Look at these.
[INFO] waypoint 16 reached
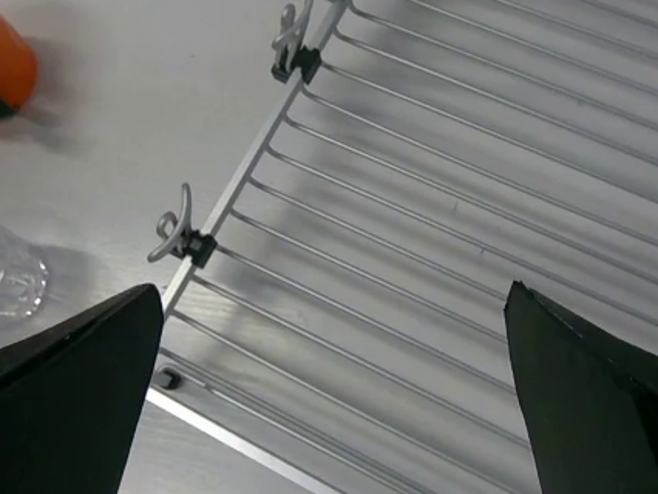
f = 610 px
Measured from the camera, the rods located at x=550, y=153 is 418 mm away.
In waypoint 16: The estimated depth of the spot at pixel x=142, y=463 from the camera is 400 mm.
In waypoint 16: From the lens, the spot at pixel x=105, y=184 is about 454 mm away.
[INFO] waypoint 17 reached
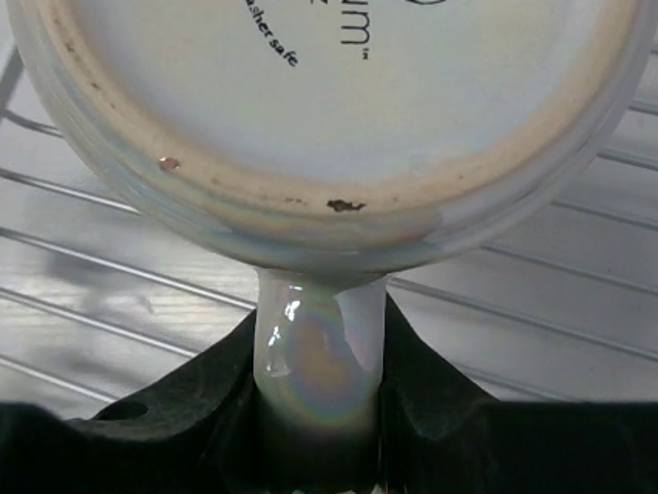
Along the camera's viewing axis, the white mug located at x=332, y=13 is 79 mm out.
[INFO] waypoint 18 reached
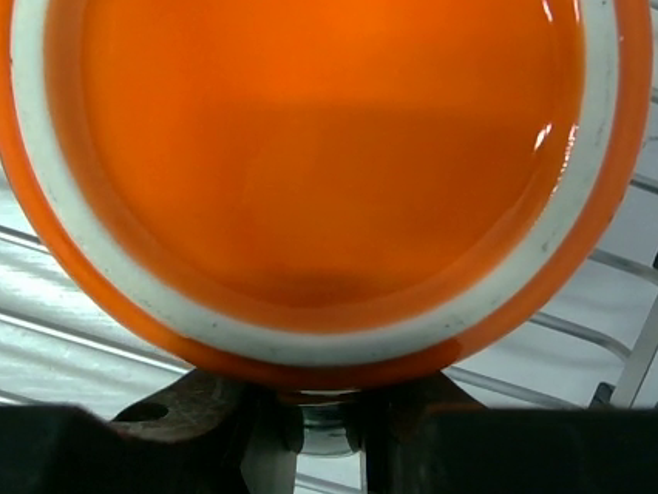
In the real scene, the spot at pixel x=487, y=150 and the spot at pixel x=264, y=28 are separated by 33 mm, point to point.
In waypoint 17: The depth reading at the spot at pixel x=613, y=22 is 77 mm.
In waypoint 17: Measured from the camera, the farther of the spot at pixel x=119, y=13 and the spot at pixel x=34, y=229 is the spot at pixel x=34, y=229.
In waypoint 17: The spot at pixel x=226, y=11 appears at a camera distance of 79 mm.
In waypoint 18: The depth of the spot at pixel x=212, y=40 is 79 mm.
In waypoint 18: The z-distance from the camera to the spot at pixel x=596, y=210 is 75 mm.
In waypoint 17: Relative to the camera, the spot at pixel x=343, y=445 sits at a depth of 97 mm.
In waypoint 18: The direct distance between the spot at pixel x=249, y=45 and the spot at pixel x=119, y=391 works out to 186 mm.
